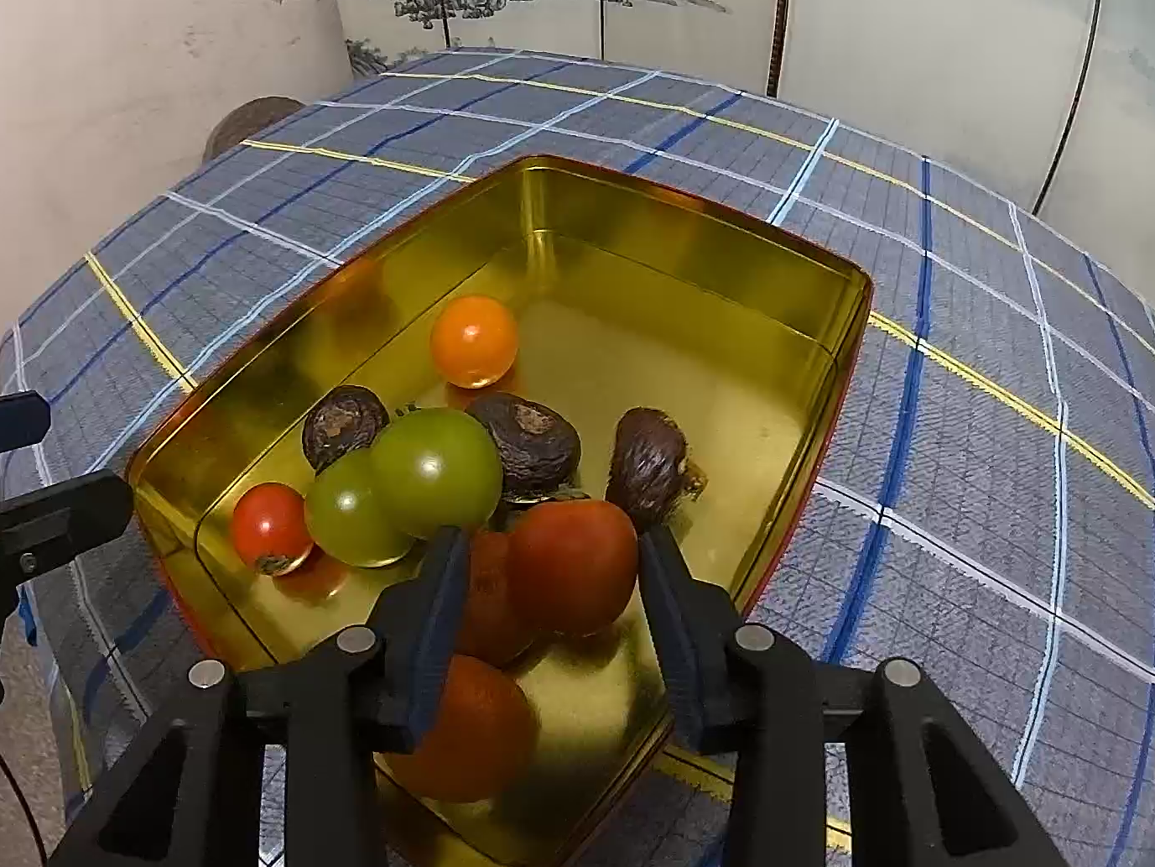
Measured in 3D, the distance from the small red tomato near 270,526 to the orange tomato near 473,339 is 9.7 cm.
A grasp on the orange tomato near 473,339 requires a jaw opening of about 3.3 cm.
